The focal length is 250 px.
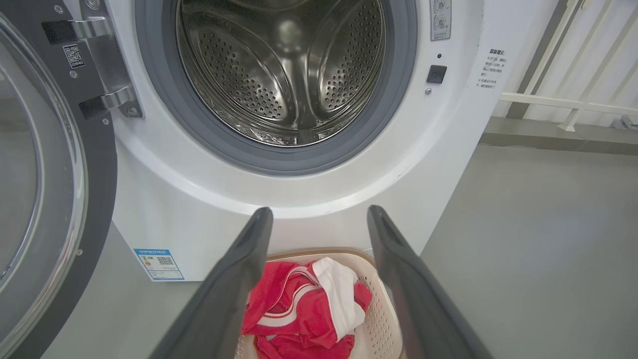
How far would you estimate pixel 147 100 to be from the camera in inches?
11.78

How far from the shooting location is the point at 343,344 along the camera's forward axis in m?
0.401

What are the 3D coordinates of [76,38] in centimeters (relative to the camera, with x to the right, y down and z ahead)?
(-23.2, -12.8, 22.0)

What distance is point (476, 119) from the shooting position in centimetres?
33.2

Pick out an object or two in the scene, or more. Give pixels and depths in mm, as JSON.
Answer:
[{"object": "clothes", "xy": [299, 309], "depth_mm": 373}]

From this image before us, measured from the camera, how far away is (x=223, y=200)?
1.301 feet

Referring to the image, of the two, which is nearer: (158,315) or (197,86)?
(197,86)

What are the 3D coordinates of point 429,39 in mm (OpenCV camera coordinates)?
(132, -157, 283)

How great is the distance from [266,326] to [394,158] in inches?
13.46

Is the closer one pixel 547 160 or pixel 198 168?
pixel 198 168

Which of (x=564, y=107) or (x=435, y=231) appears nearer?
(x=435, y=231)

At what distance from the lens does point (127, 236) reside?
428 mm

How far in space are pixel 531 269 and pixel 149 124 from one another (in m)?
0.884

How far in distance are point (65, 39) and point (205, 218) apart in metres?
0.283

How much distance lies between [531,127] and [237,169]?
1.443 m

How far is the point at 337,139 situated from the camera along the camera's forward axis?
0.373 m

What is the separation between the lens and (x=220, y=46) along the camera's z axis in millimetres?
518

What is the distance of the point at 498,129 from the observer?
1149 mm
